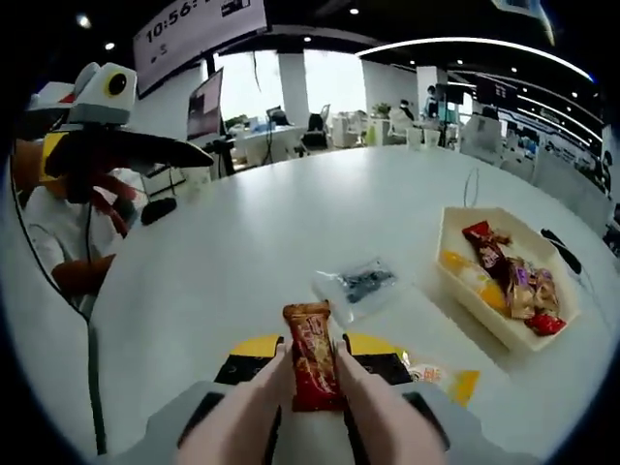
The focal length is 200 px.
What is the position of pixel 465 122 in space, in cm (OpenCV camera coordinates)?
(144.1, -111.7, 130.8)

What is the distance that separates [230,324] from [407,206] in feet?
0.918

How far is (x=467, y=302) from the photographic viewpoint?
0.120 meters

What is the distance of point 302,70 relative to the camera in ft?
11.684

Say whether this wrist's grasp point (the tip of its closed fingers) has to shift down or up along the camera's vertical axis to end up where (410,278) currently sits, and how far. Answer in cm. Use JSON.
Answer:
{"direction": "up", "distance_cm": 1.9}

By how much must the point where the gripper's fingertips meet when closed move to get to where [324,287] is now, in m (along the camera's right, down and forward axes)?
(-0.003, -0.017, 0.038)

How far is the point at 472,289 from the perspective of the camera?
12.4 centimetres

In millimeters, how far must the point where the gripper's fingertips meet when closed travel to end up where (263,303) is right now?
67

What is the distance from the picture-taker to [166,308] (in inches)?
6.33

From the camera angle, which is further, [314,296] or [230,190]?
[230,190]

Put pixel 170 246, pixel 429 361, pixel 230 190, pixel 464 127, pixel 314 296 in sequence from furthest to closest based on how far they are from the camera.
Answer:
pixel 464 127 → pixel 230 190 → pixel 170 246 → pixel 314 296 → pixel 429 361

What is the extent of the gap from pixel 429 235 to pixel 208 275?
261 mm

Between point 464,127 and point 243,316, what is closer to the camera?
point 243,316

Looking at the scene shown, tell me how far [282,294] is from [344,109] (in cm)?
548.4

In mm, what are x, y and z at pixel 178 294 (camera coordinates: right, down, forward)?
(-143, 57, 178)

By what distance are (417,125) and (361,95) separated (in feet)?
8.677

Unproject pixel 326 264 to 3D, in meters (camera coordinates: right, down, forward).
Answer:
(0.013, 0.025, 0.202)

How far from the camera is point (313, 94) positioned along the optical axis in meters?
3.987

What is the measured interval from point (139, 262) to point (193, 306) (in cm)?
16.8

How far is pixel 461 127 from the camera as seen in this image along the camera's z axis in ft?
4.417

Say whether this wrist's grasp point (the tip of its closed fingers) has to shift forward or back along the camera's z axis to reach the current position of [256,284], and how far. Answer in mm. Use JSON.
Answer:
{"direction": "forward", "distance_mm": 58}

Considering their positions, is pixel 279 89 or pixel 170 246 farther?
pixel 279 89

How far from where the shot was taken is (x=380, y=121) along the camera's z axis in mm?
3044

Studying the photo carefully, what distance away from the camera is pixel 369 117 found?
337.2cm

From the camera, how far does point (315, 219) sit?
0.904ft

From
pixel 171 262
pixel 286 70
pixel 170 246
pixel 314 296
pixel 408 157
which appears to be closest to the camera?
pixel 314 296

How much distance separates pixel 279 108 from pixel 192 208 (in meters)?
4.447
